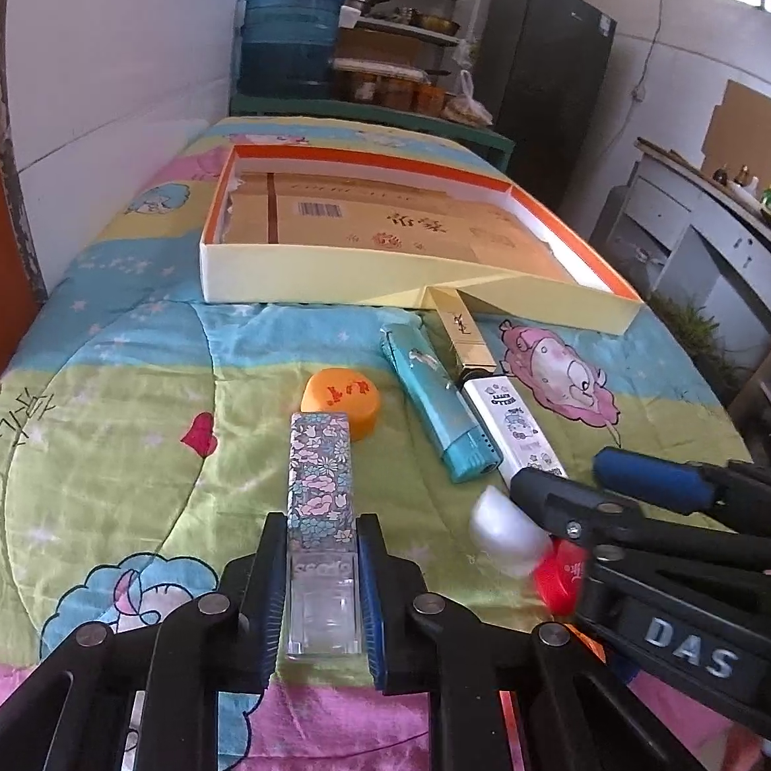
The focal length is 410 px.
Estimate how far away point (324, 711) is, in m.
0.093
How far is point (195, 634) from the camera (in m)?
0.067
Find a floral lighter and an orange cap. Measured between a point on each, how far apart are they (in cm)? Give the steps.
Floral lighter: pixel (321, 496), depth ≈ 11.7 cm
Orange cap: pixel (341, 401), depth ≈ 15.3 cm
Offset across the image ≈ 3.0 cm
Depth offset = 15.3 - 11.7 = 3.6 cm
Total distance = sqrt(offset across the image^2 + depth offset^2) = sqrt(3.0^2 + 3.6^2) = 4.7 cm
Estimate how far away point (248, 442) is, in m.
0.148
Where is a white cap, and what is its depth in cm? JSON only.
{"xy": [503, 535], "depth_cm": 12.4}
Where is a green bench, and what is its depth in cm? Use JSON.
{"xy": [371, 117], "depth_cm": 86.1}
